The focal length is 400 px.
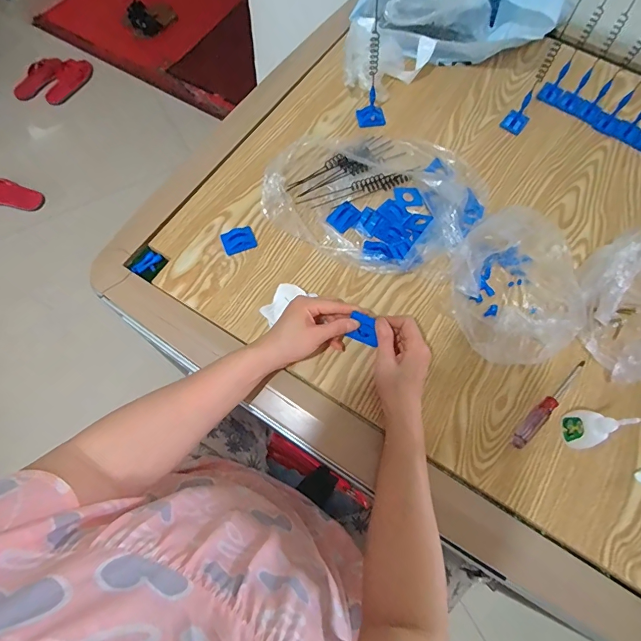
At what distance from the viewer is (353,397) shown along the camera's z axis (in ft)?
1.622

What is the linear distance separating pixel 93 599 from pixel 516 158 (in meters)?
0.746

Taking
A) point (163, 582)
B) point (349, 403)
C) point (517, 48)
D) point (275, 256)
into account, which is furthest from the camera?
point (517, 48)

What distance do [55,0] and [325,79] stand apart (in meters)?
2.105

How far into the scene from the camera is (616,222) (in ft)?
1.971

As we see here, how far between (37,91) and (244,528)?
2.065 m

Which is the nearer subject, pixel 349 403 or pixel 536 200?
pixel 349 403

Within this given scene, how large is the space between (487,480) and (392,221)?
36.0 cm

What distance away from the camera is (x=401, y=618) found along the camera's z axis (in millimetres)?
363

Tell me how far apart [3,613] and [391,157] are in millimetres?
648

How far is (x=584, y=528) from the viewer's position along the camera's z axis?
450 millimetres

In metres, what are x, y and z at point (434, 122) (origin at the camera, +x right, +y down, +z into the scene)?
(0.190, -0.330, 0.670)

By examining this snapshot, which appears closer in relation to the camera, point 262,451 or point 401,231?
point 401,231

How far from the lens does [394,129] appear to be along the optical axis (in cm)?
65.8

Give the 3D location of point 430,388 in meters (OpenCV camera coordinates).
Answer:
(0.138, 0.085, 0.504)

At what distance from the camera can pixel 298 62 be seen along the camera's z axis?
0.715m

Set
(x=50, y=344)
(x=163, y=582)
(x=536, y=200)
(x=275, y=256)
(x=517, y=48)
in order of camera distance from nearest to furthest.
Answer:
1. (x=163, y=582)
2. (x=275, y=256)
3. (x=536, y=200)
4. (x=517, y=48)
5. (x=50, y=344)

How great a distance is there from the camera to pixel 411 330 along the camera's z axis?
45.5cm

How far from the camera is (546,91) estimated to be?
698mm

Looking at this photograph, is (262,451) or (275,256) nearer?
(275,256)

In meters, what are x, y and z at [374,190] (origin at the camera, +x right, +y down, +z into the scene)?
(0.080, -0.195, 0.602)

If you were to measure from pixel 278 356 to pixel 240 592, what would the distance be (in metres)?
0.219

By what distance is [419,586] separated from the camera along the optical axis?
371mm
